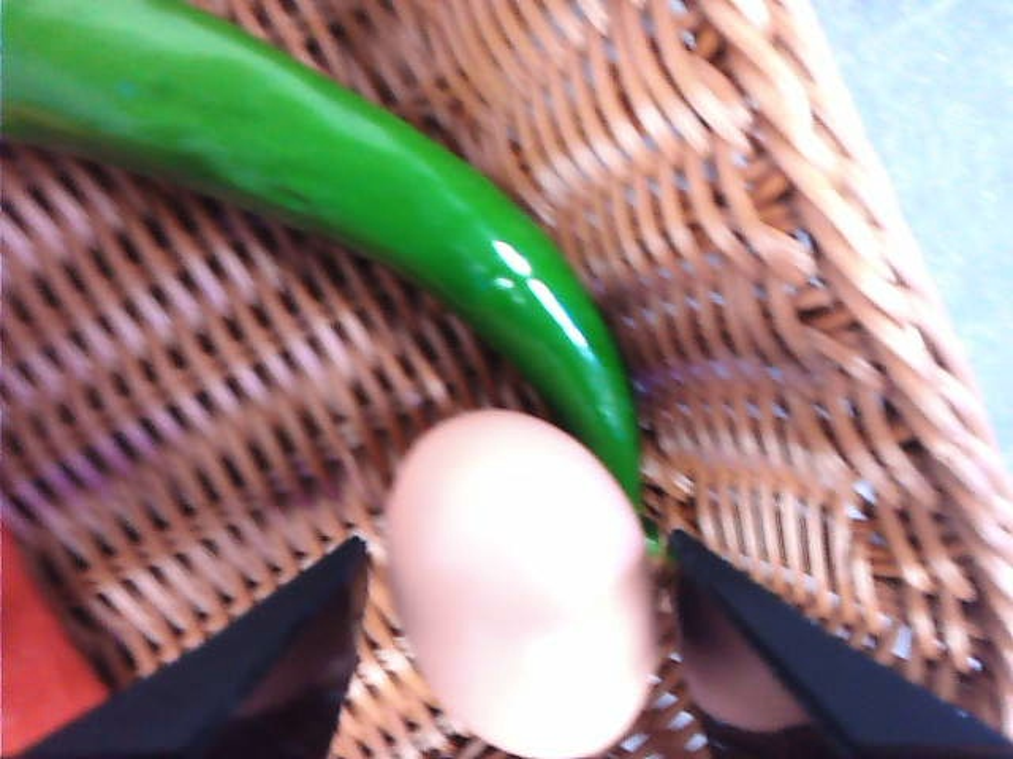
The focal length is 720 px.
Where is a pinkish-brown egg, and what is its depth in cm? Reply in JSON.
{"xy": [519, 579], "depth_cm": 11.0}
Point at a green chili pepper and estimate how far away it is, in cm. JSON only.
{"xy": [363, 182], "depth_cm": 10.6}
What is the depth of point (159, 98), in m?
0.098
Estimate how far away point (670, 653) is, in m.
0.152
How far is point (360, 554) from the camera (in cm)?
11.7
